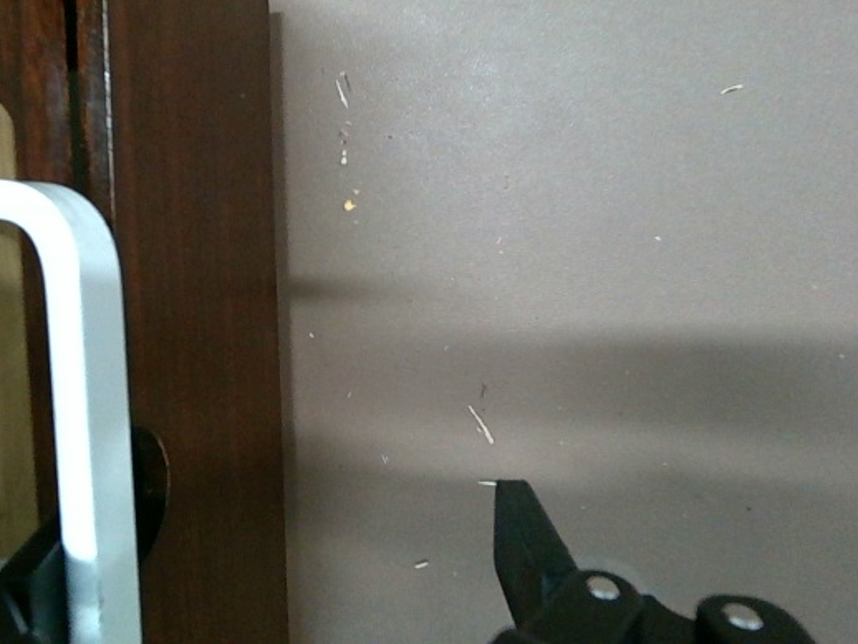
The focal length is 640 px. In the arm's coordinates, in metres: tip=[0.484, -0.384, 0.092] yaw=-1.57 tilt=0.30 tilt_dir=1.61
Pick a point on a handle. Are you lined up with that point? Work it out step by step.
Handle: pixel (72, 239)
Where the gripper would land: (396, 384)
Error right in the image ≈ -0.021 m
Error up in the image ≈ 0.071 m
Image right, in the arm's axes = (cos(yaw), sin(yaw)) = (cos(-1.57), sin(-1.57)) = (0.001, -1.000)
Image up, in the arm's axes = (-sin(yaw), cos(yaw)) = (1.000, 0.001)
Move = error right × image right + error up × image up = -0.021 × (0.001, -1.000) + 0.071 × (1.000, 0.001) = (0.071, 0.021) m
Goal = tip + move = (0.484, -0.384) + (0.071, 0.021) = (0.555, -0.363) m
Distance to move = √(0.071² + 0.021²) = 0.074 m
Lined up (within 0.02 m)? 0.074 ≥ 0.02, so no
